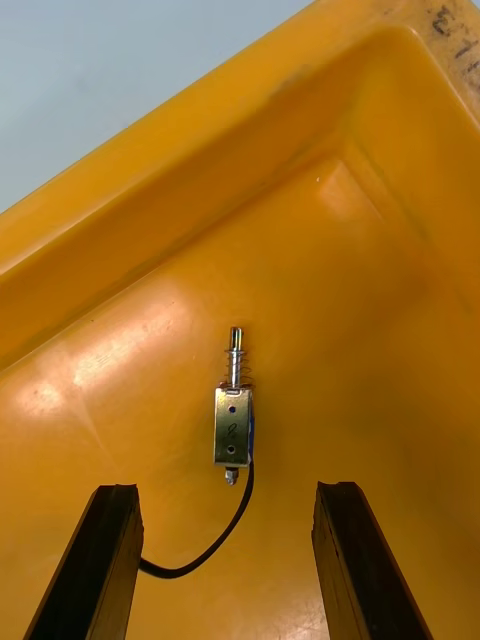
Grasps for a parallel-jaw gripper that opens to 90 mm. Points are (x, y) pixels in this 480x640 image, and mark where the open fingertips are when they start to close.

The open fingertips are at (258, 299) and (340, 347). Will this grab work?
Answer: No

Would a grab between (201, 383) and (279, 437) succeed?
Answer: Yes

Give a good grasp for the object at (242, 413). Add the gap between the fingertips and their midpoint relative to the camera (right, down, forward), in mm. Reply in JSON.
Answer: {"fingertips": [[191, 389], [281, 396]], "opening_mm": 37, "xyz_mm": [2, 34, 161]}

